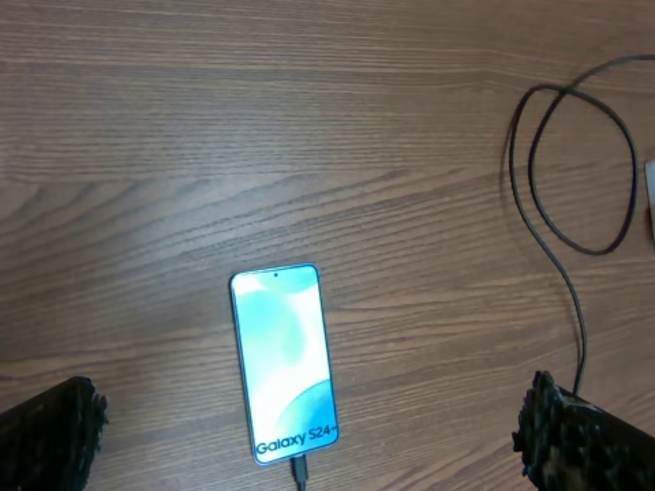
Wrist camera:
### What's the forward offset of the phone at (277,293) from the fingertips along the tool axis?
Something like 24.3 centimeters.

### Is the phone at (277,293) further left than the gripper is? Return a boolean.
true

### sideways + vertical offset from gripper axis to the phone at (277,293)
Shift 3.4 centimeters to the left and 12.6 centimeters down.

